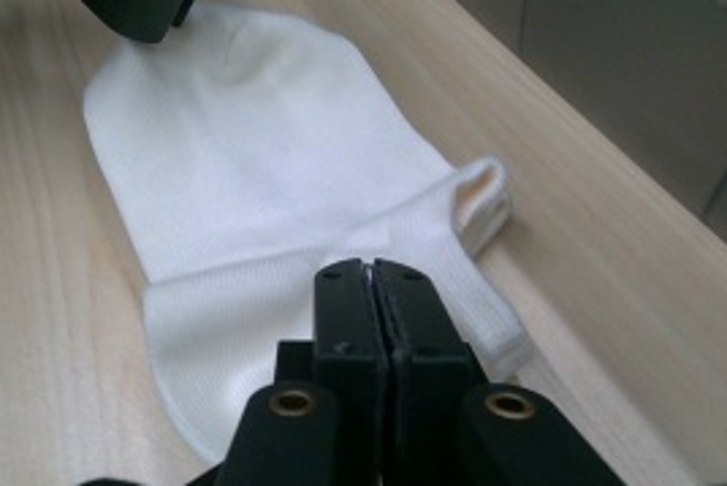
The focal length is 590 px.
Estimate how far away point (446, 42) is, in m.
0.198
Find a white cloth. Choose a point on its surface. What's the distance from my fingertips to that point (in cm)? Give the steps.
Where the fingertips would meet: pixel (355, 297), depth ~ 11.2 cm
White cloth: pixel (275, 175), depth ~ 15.1 cm
Ahead = object depth - fingertip depth = 15.1 - 11.2 = 3.9 cm
Right of the fingertips ~ -1.7 cm
Down from the fingertips ~ -2.9 cm
Straight-line distance = sqrt(ahead**2 + right**2 + down**2) = sqrt(3.9**2 + (-1.7)**2 + (-2.9)**2) = 5.1 cm
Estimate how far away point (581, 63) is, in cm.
15.9
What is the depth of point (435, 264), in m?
0.112
